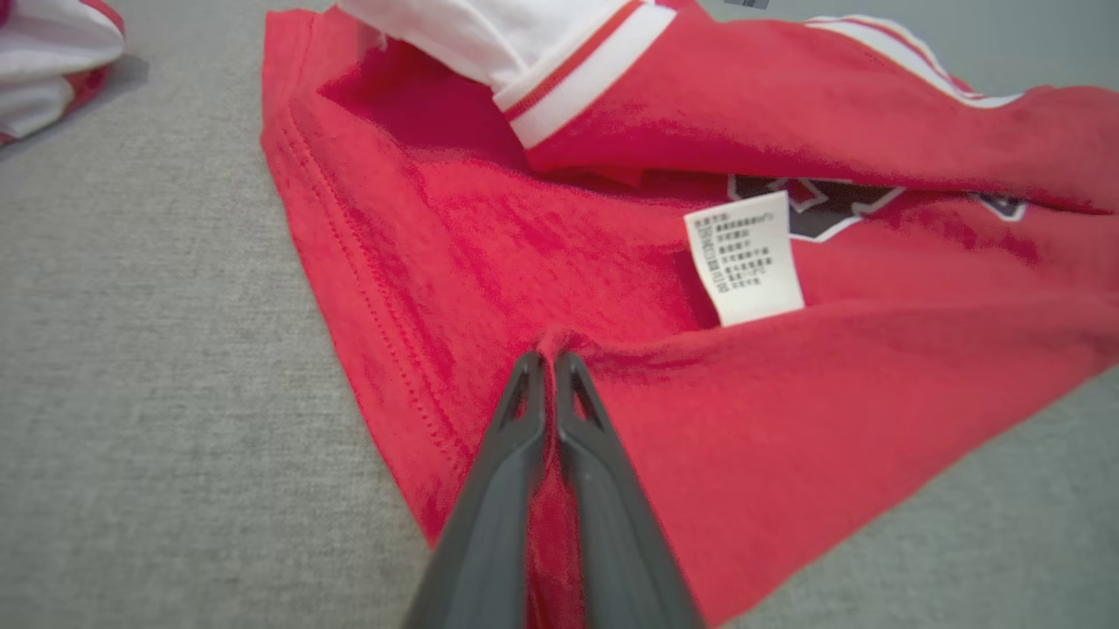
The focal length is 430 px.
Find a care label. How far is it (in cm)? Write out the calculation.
Position in the image: (740, 243)
Edge pixels: (734, 202), (760, 317)
Span in pixels = sqrt((760 - 734)**2 + (317 - 202)**2) = 118 px
True span ~ 3.2 cm
Depth = focal length * true span / span in pixels = 430 * 3.2 / 118 = 11.7 cm
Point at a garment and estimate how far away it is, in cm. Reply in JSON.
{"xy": [491, 247], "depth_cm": 12.9}
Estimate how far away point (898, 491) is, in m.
0.110
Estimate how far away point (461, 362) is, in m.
0.108
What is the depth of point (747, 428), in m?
0.110
